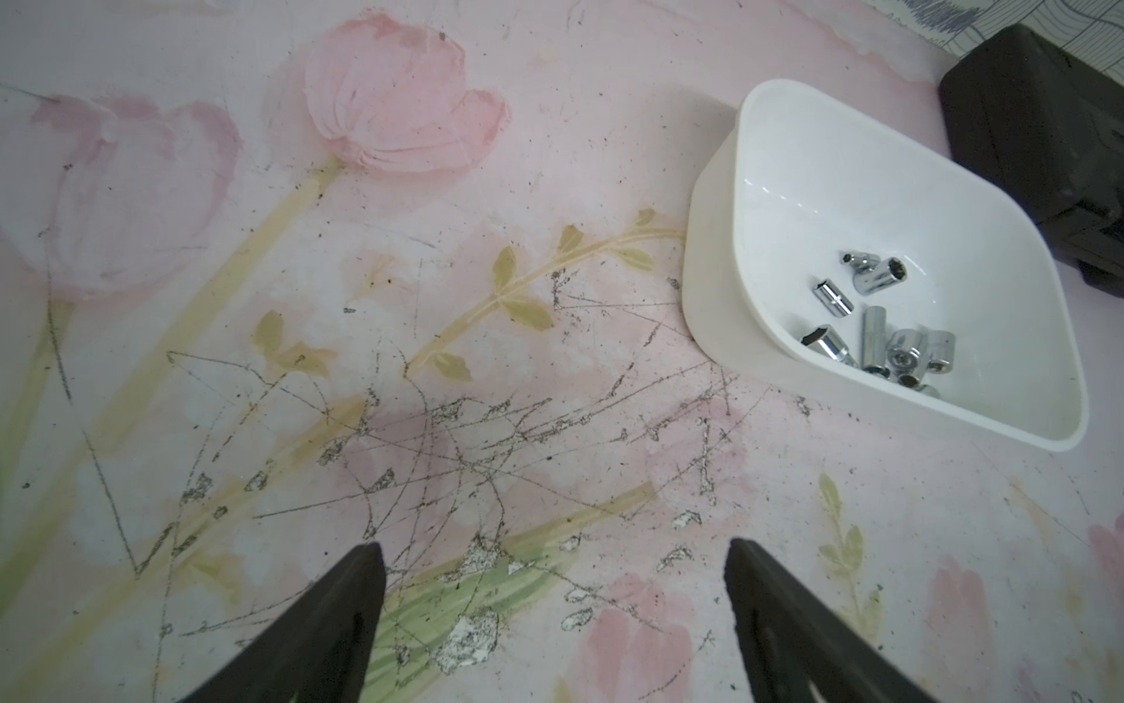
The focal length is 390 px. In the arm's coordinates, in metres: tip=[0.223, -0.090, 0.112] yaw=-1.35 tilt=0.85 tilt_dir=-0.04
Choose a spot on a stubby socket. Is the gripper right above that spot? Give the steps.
Stubby socket: pixel (887, 274)
Where the gripper would land: (495, 531)
Error right in the picture ~ 0.264 m
Error up in the picture ~ 0.150 m
Picture right, in the arm's axes = (cos(yaw), sin(yaw)) = (cos(-1.35), sin(-1.35)) = (0.219, -0.976)
Picture up, in the arm's axes = (-sin(yaw), cos(yaw)) = (0.976, 0.219)
Move = error right * picture right + error up * picture up = 0.264 * (0.219, -0.976) + 0.150 * (0.976, 0.219) = (0.204, -0.225) m
Goal = tip + move = (0.223, -0.090) + (0.204, -0.225) = (0.427, -0.315) m
Distance to move = sqrt(0.204**2 + (-0.225)**2) = 0.304 m
Lined up (within 0.02 m)? 0.304 >= 0.02, so no
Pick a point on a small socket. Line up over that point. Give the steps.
Small socket: pixel (829, 294)
Where the gripper would land: (495, 531)
Error right in the picture ~ 0.229 m
Error up in the picture ~ 0.139 m
Picture right, in the arm's axes = (cos(yaw), sin(yaw)) = (cos(-1.35), sin(-1.35)) = (0.219, -0.976)
Picture up, in the arm's axes = (-sin(yaw), cos(yaw)) = (0.976, 0.219)
Move = error right * picture right + error up * picture up = 0.229 * (0.219, -0.976) + 0.139 * (0.976, 0.219) = (0.186, -0.193) m
Goal = tip + move = (0.223, -0.090) + (0.186, -0.193) = (0.409, -0.283) m
Distance to move = sqrt(0.186**2 + (-0.193)**2) = 0.268 m
Lined up before the move (within 0.02 m)? 0.268 >= 0.02, so no
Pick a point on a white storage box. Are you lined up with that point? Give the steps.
White storage box: pixel (814, 184)
Where the gripper would land: (495, 531)
Error right in the picture ~ 0.215 m
Error up in the picture ~ 0.211 m
Picture right, in the arm's axes = (cos(yaw), sin(yaw)) = (cos(-1.35), sin(-1.35)) = (0.219, -0.976)
Picture up, in the arm's axes = (-sin(yaw), cos(yaw)) = (0.976, 0.219)
Move = error right * picture right + error up * picture up = 0.215 * (0.219, -0.976) + 0.211 * (0.976, 0.219) = (0.253, -0.164) m
Goal = tip + move = (0.223, -0.090) + (0.253, -0.164) = (0.476, -0.254) m
Distance to move = sqrt(0.253**2 + (-0.164)**2) = 0.302 m
Lined up (within 0.02 m)? 0.302 >= 0.02, so no
